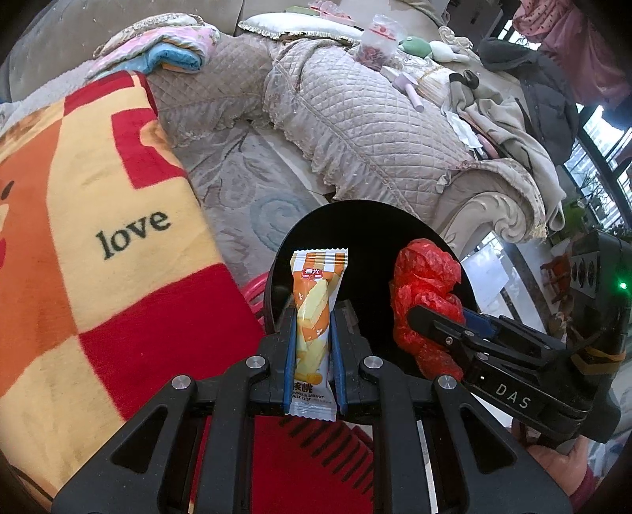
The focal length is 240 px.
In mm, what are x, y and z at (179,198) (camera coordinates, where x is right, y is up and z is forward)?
(-98, 44, 156)

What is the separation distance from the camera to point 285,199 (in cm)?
83.4

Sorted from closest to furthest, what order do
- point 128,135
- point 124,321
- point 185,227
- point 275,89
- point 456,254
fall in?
point 124,321, point 185,227, point 128,135, point 456,254, point 275,89

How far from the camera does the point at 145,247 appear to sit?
12.8 cm

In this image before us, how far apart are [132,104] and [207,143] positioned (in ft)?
2.484

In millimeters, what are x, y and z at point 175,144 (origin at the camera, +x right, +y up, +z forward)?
(-566, 466, 808)

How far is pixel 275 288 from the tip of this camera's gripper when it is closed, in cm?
4.3

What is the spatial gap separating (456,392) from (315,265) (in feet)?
0.302

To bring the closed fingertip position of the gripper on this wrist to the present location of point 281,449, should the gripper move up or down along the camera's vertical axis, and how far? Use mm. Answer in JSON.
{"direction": "down", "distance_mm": 66}

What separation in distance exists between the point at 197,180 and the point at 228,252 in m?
0.323

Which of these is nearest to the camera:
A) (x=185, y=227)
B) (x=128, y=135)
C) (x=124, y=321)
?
(x=124, y=321)

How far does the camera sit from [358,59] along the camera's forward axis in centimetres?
77.6

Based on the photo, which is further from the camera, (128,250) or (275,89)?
(275,89)

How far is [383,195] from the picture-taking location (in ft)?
2.110

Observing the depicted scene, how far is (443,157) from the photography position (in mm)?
534

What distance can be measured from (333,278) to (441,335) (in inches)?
3.21

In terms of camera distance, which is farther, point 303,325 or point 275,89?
point 275,89

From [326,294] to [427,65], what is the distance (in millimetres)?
1131

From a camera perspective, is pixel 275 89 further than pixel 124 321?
Yes

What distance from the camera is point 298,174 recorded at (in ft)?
2.984

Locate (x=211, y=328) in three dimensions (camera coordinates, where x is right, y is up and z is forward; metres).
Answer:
(-0.056, -0.039, 0.123)

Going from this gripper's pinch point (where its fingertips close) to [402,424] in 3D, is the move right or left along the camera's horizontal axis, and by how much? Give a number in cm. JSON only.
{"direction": "right", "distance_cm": 2.4}

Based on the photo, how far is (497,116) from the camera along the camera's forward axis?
1.987 feet

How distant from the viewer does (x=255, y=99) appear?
2.865 feet

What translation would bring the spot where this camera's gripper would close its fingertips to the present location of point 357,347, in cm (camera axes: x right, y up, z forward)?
(1.8, 0.0, -4.0)

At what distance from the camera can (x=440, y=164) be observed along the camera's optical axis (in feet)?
1.723

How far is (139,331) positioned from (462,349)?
0.182 metres
